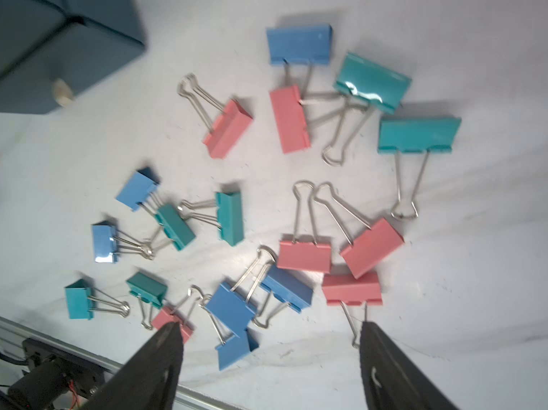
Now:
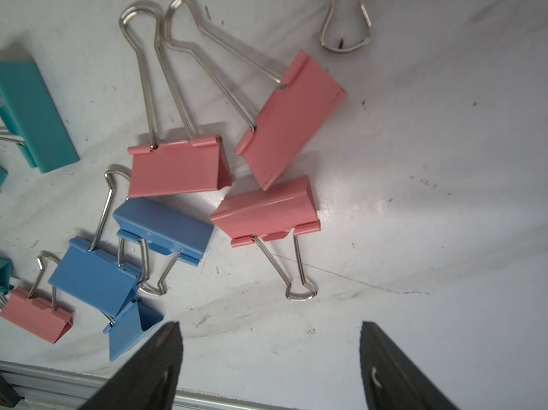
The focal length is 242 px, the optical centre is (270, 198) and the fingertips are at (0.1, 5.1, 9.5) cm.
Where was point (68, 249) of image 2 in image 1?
[217, 287]
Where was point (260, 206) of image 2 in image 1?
[350, 285]
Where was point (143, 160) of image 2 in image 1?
[286, 248]
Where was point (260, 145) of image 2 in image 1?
[355, 254]
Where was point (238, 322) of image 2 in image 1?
[312, 359]
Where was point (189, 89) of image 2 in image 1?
[318, 219]
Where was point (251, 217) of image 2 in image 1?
[342, 290]
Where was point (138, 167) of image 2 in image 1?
[283, 252]
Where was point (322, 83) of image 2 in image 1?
[391, 232]
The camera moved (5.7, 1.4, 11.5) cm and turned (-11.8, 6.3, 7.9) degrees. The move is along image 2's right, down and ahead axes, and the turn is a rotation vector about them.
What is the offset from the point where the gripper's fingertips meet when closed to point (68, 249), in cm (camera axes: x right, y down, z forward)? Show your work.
Same point in image 1: (217, 287)
Lens distortion: small
With the camera's turn undone = (217, 287) rotated by (11.8, -6.3, -7.9) degrees = (201, 243)
Parallax in x = 201 - 68 = 133 px
Pixels from centre = 201 - 270 = -69 px
Depth = (focal length × move right - pixels from centre × move ahead) / parallax = (242 × 5.7 - (-69) × 11.5) / 133 = (1379.4 - (-793.5)) / 133 = 2172.9 / 133 = 16.3 cm
Right of the camera ≈ -13.6 cm
Down from the camera ≈ 3.2 cm
Offset = (right, down, depth) - fingertips = (-13.6, 3.2, 16.3) - (0.1, 5.1, 9.5) = (-13.7, -1.9, 6.8) cm
Would closing now pinch that exact spot? no
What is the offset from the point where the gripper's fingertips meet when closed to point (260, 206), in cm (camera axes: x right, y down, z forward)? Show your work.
Same point in image 1: (350, 285)
Lens distortion: small
With the camera's turn undone = (350, 285) rotated by (11.8, -6.3, -7.9) degrees = (325, 221)
Parallax in x = 325 - 260 = 65 px
Pixels from centre = 325 - 270 = 55 px
Depth = (focal length × move right - pixels from centre × move ahead) / parallax = (242 × 5.7 - 55 × 11.5) / 65 = (1379.4 - 632.5) / 65 = 746.9 / 65 = 11.5 cm
Right of the camera = (x - centre x) × depth / focal length = (260 - 270) × 11.5 / 242 = -0.5 cm
Down from the camera = (y - centre y) × depth / focal length = (206 - 198) × 11.5 / 242 = 0.4 cm
Offset = (right, down, depth) - fingertips = (-0.5, 0.4, 11.5) - (0.1, 5.1, 9.5) = (-0.6, -4.7, 2.0) cm
Would closing now pinch that exact spot? no
